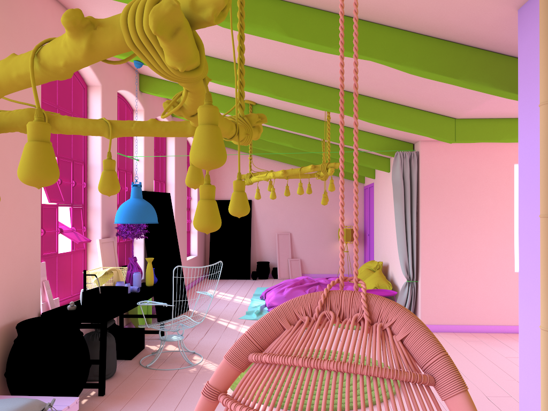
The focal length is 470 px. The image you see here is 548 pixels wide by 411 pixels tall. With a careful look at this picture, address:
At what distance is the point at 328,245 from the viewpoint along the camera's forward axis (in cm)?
1334

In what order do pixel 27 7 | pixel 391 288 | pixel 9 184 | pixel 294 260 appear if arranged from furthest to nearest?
pixel 294 260 → pixel 391 288 → pixel 27 7 → pixel 9 184

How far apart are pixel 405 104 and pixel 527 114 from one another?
285cm

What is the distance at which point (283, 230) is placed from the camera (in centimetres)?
1341

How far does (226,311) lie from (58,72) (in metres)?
7.82

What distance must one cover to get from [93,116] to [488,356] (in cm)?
601

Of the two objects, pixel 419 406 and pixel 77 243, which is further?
pixel 77 243

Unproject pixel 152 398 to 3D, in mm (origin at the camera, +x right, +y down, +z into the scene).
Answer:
(-1186, 1839, 4643)

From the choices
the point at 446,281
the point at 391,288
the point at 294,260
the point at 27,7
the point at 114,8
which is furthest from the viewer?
the point at 294,260

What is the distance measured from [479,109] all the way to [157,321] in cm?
584

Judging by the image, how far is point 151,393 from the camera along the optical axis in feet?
15.7

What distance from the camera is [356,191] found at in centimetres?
128

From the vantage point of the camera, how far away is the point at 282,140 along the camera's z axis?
973 centimetres

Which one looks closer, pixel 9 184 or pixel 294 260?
pixel 9 184

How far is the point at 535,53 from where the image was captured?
2.72 meters

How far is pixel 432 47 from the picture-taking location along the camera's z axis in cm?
361

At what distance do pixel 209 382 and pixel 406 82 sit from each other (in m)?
4.26

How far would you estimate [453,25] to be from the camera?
3.35 meters

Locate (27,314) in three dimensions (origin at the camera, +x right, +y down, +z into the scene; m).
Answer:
(-2.38, 1.00, 4.58)

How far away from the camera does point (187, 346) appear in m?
6.47

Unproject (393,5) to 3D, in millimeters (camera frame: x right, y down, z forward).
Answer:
(830, -1425, 3294)

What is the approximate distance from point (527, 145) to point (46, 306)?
191 inches

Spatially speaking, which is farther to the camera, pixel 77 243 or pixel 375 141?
pixel 375 141
